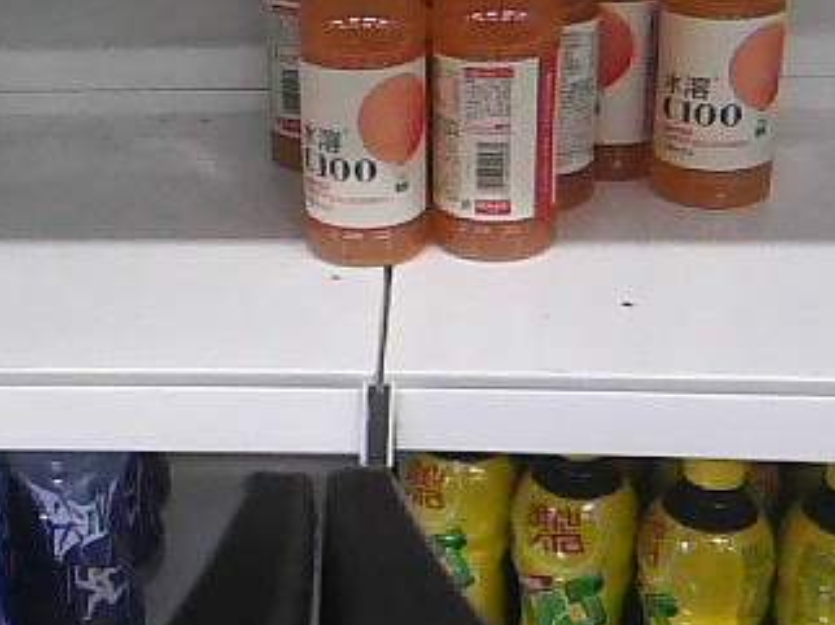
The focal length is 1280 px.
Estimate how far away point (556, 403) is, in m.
0.537
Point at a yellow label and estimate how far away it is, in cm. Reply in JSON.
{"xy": [571, 545], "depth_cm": 67.4}
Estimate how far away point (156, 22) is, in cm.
84.3
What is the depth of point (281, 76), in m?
0.741
